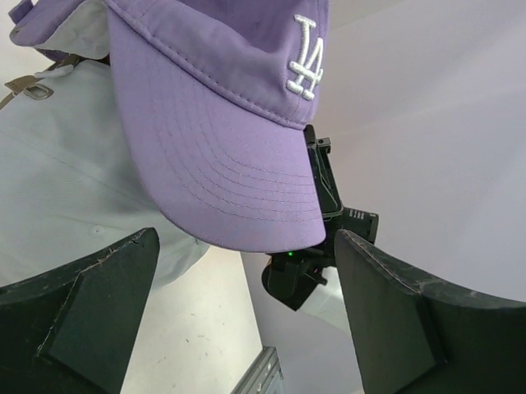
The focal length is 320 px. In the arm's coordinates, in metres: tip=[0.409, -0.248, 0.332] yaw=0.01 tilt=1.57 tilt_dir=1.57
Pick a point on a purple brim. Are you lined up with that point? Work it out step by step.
Purple brim: at (227, 172)
Going straight down, the gripper lands at: (237, 238)
Error right in the picture ≈ -0.018 m
Error up in the picture ≈ 0.026 m
Picture right, in the arm's axes = (cos(yaw), sin(yaw)) = (cos(0.01), sin(0.01)) = (1.000, 0.010)
Picture up, in the arm's axes = (-sin(yaw), cos(yaw)) = (-0.010, 1.000)
Move = error right × picture right + error up × picture up = -0.018 × (1.000, 0.010) + 0.026 × (-0.010, 1.000) = (-0.018, 0.026) m
New position = tip + move = (0.409, -0.248) + (-0.018, 0.026) = (0.391, -0.222) m
Length of the move = √((-0.018)² + 0.026²) = 0.032 m
Lined up (within 0.02 m)? 0.032 ≥ 0.02, so no
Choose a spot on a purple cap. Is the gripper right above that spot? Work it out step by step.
Purple cap: at (218, 77)
Going straight down, the gripper lands at: (237, 238)
Error right in the picture ≈ -0.043 m
Error up in the picture ≈ 0.066 m
Picture right, in the arm's axes = (cos(yaw), sin(yaw)) = (cos(0.01), sin(0.01)) = (1.000, 0.010)
Picture up, in the arm's axes = (-sin(yaw), cos(yaw)) = (-0.010, 1.000)
Move = error right × picture right + error up × picture up = -0.043 × (1.000, 0.010) + 0.066 × (-0.010, 1.000) = (-0.044, 0.066) m
New position = tip + move = (0.409, -0.248) + (-0.044, 0.066) = (0.365, -0.182) m
Length of the move = √((-0.044)² + 0.066²) = 0.079 m
Lined up (within 0.02 m)? 0.079 ≥ 0.02, so no
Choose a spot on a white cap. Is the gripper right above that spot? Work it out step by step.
White cap: at (74, 197)
Going straight down, the gripper lands at: (237, 238)
Error right in the picture ≈ -0.029 m
Error up in the picture ≈ 0.035 m
Picture right, in the arm's axes = (cos(yaw), sin(yaw)) = (cos(0.01), sin(0.01)) = (1.000, 0.010)
Picture up, in the arm's axes = (-sin(yaw), cos(yaw)) = (-0.010, 1.000)
Move = error right × picture right + error up × picture up = -0.029 × (1.000, 0.010) + 0.035 × (-0.010, 1.000) = (-0.029, 0.035) m
New position = tip + move = (0.409, -0.248) + (-0.029, 0.035) = (0.380, -0.213) m
Length of the move = √((-0.029)² + 0.035²) = 0.045 m
Lined up (within 0.02 m)? 0.045 ≥ 0.02, so no
